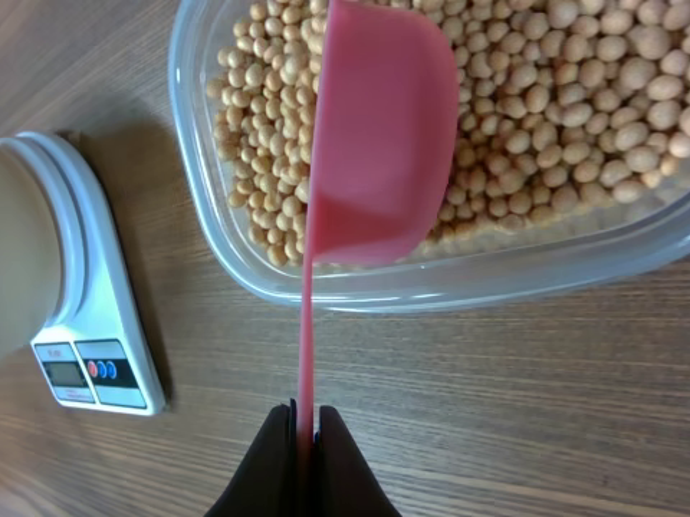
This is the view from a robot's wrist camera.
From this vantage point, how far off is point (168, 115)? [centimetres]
26.9
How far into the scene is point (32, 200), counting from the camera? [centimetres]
26.9
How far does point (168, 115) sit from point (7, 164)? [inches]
4.1
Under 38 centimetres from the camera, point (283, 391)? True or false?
True.
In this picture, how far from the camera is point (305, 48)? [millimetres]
153
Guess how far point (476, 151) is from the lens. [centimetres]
14.6
